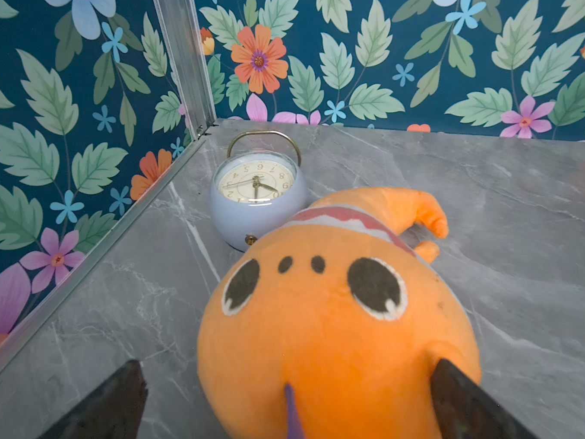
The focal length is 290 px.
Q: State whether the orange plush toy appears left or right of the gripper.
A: Right, I think.
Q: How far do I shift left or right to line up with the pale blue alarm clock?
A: Should be 2.9cm to the left.
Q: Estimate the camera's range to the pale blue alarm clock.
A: I'd estimate 24.0cm.
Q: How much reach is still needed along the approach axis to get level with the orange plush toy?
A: Around 0.6cm forward.
